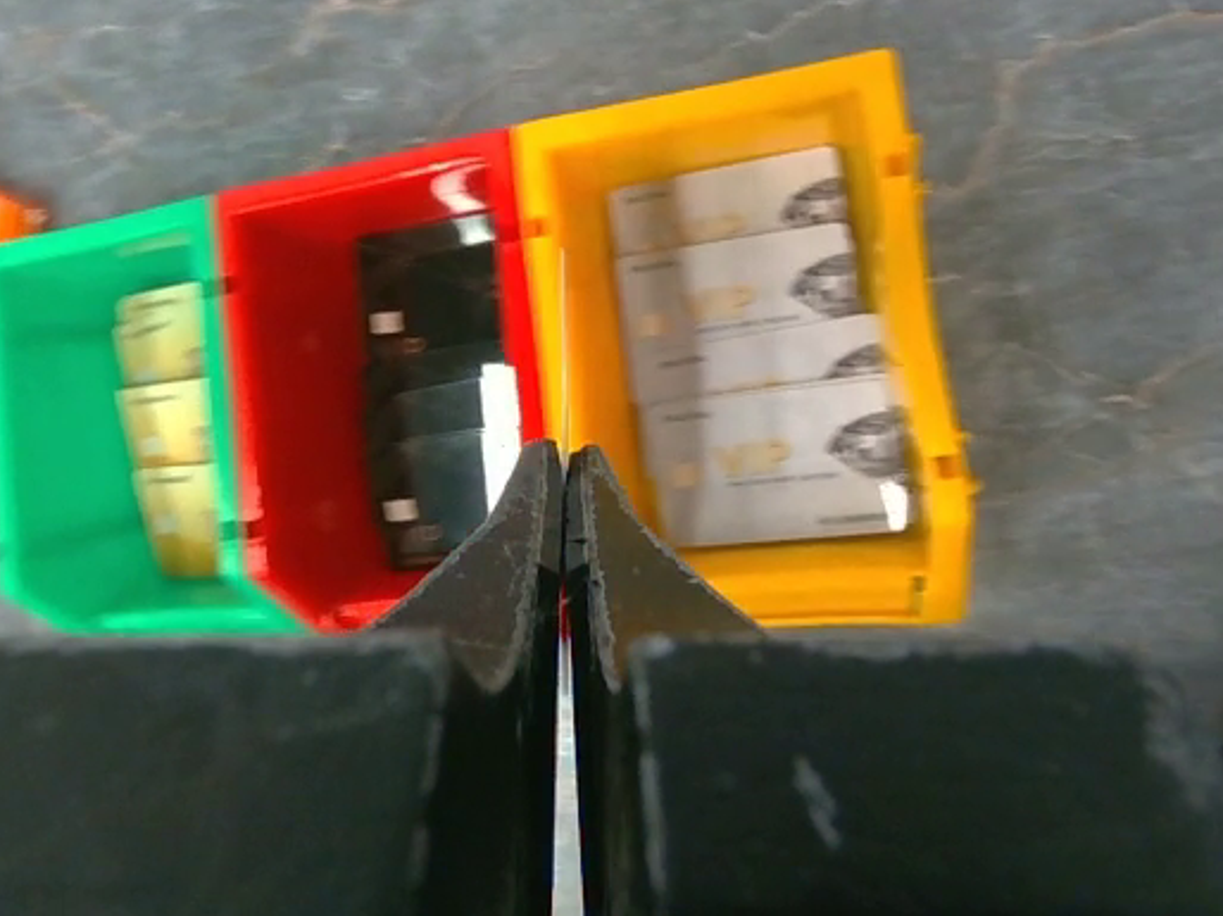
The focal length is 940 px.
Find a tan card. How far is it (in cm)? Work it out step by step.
Pixel: (177, 496)
Endpoints: (175, 466), (182, 576)
Size in pixels = sqrt((182 - 175)^2 + (576 - 466)^2) = 110 px
Real size: about 5.3 cm
Depth = focal length * real size / size in pixels = 940 * 5.3 / 110 = 45.3 cm
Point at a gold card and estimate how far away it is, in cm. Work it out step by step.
Pixel: (160, 327)
Endpoints: (155, 292), (166, 379)
Size in pixels = sqrt((166 - 155)^2 + (379 - 292)^2) = 88 px
Real size: about 4.1 cm
Depth = focal length * real size / size in pixels = 940 * 4.1 / 88 = 43.8 cm
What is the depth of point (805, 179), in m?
0.341
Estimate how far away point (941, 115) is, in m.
0.341
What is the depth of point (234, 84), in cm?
43.7
